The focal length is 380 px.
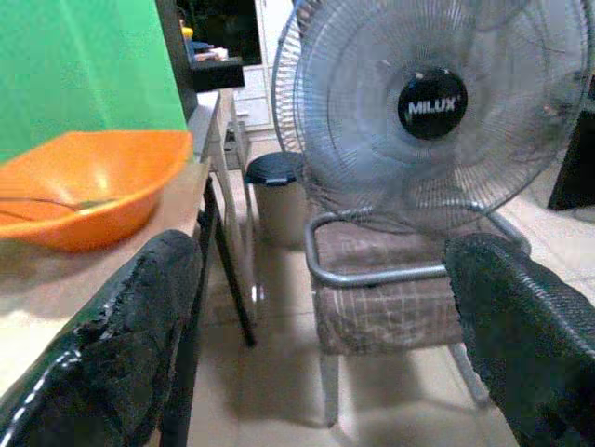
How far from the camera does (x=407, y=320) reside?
1.988ft

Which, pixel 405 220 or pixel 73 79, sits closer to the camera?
pixel 73 79

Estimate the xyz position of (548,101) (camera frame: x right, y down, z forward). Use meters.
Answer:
(0.327, -0.156, 0.490)

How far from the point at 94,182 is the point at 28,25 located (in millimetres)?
150

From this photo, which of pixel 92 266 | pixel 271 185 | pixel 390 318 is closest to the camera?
pixel 92 266

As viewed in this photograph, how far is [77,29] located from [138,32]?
0.175 feet

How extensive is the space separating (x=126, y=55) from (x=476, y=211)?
52.6cm

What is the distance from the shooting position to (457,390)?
2.807 feet

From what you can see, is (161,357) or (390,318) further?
(390,318)

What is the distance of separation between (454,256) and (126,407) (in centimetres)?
7.9

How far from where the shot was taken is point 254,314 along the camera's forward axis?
1022 mm

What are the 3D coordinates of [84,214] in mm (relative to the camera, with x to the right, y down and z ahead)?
(-136, -4, 242)

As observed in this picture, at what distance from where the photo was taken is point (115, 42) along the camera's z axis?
35.5 cm

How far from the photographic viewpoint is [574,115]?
0.50 m

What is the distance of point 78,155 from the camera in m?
0.36

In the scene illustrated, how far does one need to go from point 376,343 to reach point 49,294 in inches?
19.78

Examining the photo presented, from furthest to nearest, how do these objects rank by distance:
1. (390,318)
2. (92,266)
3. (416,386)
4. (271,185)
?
1. (271,185)
2. (416,386)
3. (390,318)
4. (92,266)

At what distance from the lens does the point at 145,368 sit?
69 mm

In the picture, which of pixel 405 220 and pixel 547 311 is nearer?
pixel 547 311

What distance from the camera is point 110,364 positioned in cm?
6.1

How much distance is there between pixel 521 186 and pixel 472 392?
1.706 ft

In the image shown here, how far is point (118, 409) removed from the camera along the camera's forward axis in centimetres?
6.3

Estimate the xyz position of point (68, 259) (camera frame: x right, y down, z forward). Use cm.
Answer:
(-17.1, 2.9, 28.5)
